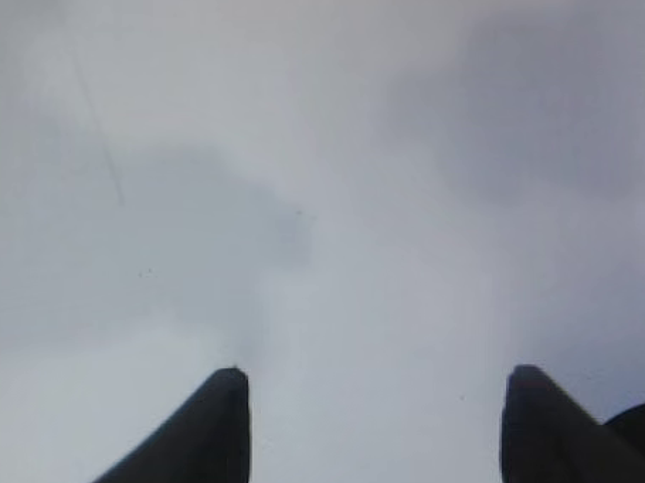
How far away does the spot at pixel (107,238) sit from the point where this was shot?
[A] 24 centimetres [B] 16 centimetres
A
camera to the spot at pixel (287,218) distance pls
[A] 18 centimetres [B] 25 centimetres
B
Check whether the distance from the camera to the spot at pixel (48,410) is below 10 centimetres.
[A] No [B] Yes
A
